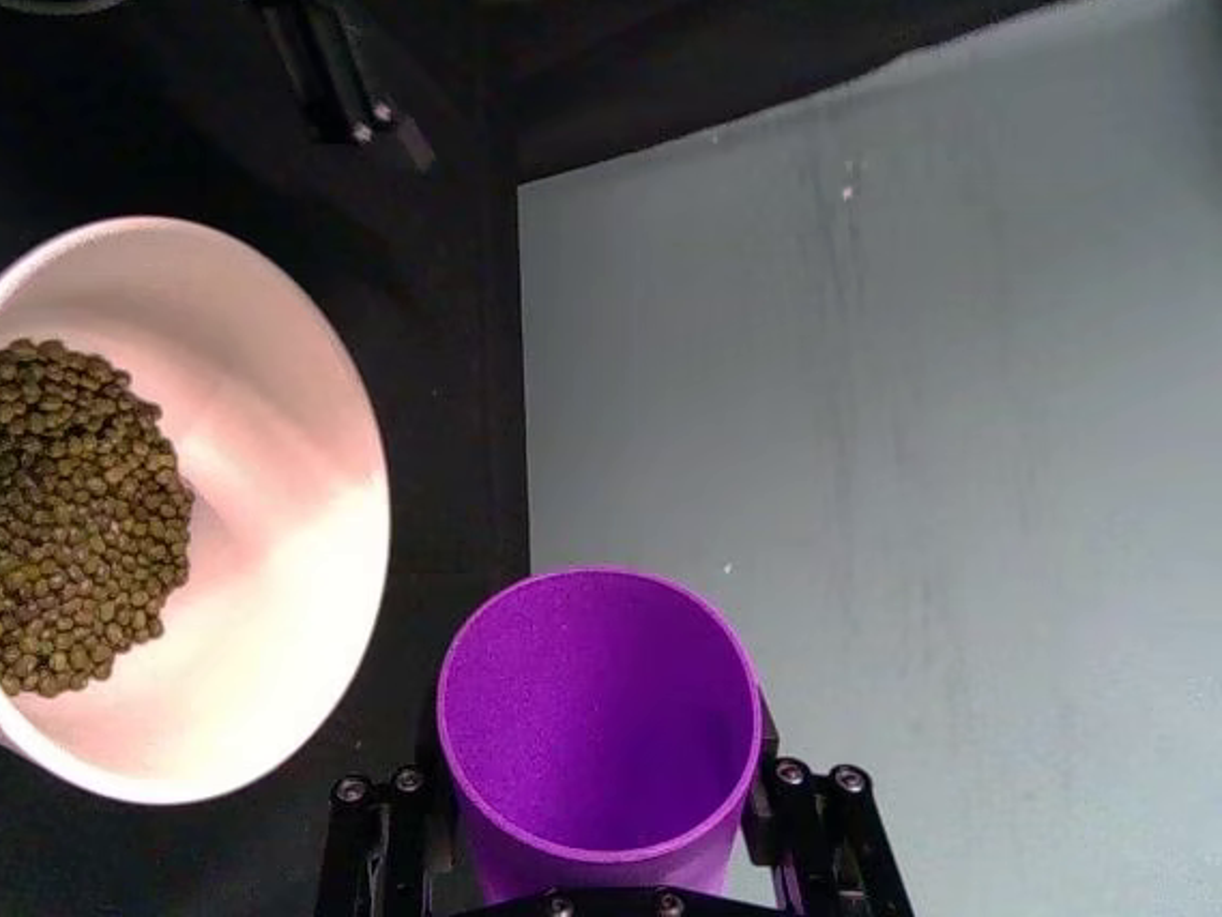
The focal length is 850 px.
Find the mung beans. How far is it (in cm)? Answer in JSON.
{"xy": [65, 514], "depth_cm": 23.2}
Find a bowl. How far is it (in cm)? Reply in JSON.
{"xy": [288, 533], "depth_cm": 26.5}
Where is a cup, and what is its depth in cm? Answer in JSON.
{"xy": [600, 731], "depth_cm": 16.7}
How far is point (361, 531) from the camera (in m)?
0.26
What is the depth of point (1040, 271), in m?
0.67
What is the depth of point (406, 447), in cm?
40.9
